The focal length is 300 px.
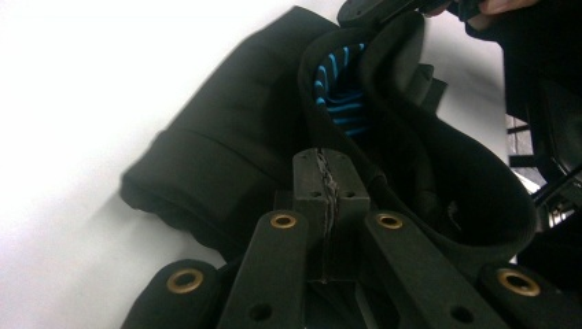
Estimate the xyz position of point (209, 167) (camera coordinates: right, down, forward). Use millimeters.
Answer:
(-35, 1, 127)

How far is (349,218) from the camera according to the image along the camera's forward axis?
8.2cm

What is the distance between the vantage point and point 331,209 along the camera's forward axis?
0.082 meters

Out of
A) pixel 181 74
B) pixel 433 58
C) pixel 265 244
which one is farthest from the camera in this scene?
pixel 433 58

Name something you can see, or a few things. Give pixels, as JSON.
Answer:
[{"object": "garment", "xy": [227, 150]}]

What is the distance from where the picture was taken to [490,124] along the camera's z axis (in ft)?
0.838

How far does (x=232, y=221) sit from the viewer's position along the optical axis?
104 mm

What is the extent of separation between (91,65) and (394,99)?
17.5 centimetres

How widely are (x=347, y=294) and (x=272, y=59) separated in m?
0.150

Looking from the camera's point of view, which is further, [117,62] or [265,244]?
[117,62]

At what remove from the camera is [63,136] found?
0.456 feet

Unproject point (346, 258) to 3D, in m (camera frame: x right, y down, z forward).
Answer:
(0.016, 0.027, 0.085)

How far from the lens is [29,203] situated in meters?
0.121

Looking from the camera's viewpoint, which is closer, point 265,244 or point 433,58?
point 265,244

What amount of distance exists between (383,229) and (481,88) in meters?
0.277

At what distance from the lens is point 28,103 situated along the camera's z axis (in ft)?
0.467

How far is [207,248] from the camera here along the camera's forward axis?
0.433ft

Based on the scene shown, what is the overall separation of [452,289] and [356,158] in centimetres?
8.7
